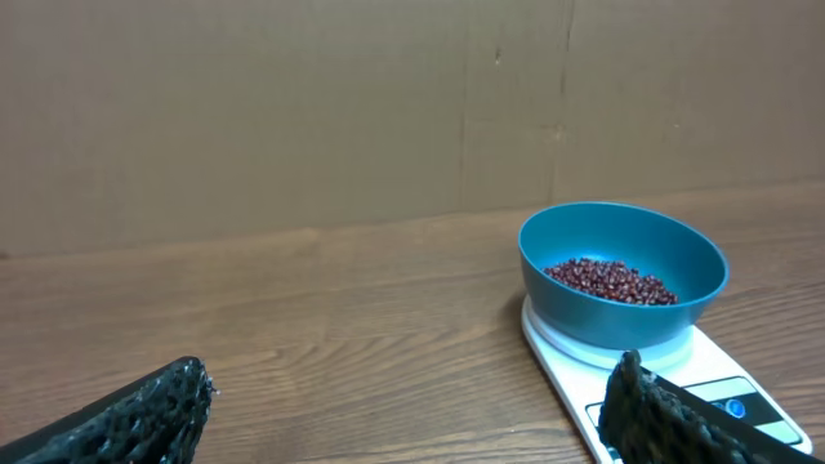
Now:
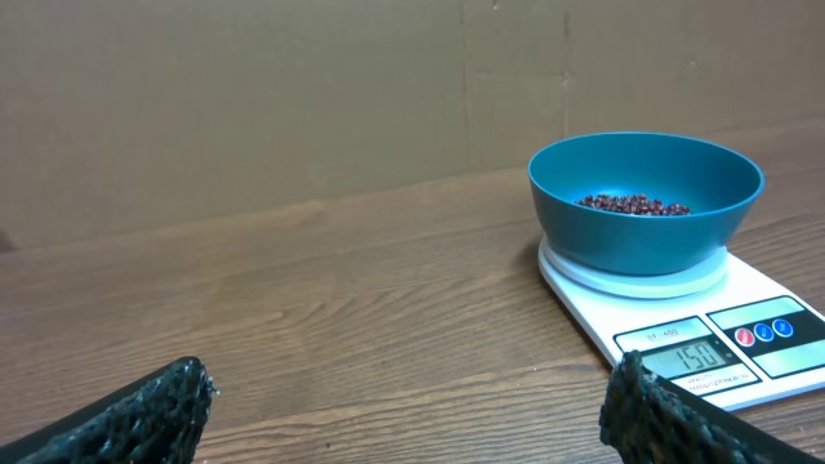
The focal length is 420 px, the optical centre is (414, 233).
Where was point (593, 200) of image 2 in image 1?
[576, 264]
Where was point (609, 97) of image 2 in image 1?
[598, 151]
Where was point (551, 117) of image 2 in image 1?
[542, 166]
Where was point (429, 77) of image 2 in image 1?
[430, 122]
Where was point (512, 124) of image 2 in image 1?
[505, 170]
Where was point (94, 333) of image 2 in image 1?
[89, 360]
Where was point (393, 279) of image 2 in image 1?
[384, 324]
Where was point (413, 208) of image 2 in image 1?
[405, 247]
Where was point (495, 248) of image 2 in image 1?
[482, 298]
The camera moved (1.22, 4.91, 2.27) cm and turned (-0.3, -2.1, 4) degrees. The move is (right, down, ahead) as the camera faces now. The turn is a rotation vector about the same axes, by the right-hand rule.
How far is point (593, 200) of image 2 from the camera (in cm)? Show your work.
Match in image 1: (576, 264)
Lens distortion: small
Without the rotation = (576, 264) rotated by (0.3, 2.1, -4) degrees = (596, 250)
Disparity in y = 250 − 200 = 50 px
Pixels from centre = 250 − 233 = 17 px
Depth = (focal length × move down − pixels from centre × move ahead) / disparity = (420 × 4.91 − 17 × 2.27) / 50 = (2062.2 − 38.59) / 50 = 2023.61 / 50 = 40.5 cm
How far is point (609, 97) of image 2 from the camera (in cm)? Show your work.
Match in image 1: (598, 151)
Lens distortion: small
Without the rotation = (598, 151) rotated by (0.3, 2.1, -4) degrees = (610, 134)
Disparity in y = 134 − 97 = 37 px
Pixels from centre = 134 − 233 = -99 px
Depth = (focal length × move down − pixels from centre × move ahead) / disparity = (420 × 4.91 − (-99) × 2.27) / 37 = (2062.2 − (-224.73)) / 37 = 2286.93 / 37 = 61.8 cm
